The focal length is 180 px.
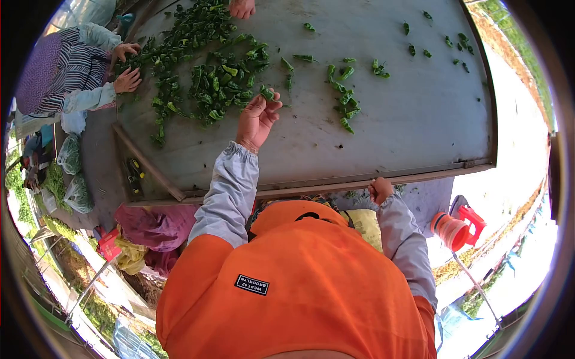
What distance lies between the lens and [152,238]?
1007 millimetres

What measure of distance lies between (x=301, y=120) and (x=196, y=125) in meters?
0.365

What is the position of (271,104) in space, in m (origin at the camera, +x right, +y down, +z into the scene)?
(-0.026, -0.182, 0.427)

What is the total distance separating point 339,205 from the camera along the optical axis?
1.427m

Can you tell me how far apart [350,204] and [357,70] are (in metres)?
1.148

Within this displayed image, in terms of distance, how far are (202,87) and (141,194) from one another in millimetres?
588

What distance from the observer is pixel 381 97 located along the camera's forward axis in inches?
20.03

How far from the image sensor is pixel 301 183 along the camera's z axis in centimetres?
60.5

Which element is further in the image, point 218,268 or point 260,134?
point 260,134

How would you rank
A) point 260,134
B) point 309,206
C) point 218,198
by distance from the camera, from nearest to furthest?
1. point 218,198
2. point 260,134
3. point 309,206

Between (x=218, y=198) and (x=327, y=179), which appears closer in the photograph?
(x=218, y=198)

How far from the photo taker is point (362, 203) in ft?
4.741

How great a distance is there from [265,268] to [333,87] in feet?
1.706

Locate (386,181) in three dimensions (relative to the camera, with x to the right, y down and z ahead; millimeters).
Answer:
(310, 10, 488)

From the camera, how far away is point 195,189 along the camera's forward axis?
2.154 feet

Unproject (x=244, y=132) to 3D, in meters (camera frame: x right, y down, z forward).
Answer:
(-0.088, -0.106, 0.409)

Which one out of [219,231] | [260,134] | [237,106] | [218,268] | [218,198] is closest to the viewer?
[218,268]

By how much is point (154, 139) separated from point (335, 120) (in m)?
0.704

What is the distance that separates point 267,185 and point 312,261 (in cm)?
42.6

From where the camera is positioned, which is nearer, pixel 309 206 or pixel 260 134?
pixel 260 134

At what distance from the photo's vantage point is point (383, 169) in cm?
57.1

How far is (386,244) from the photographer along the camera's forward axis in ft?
1.180

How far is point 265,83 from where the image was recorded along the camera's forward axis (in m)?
0.527
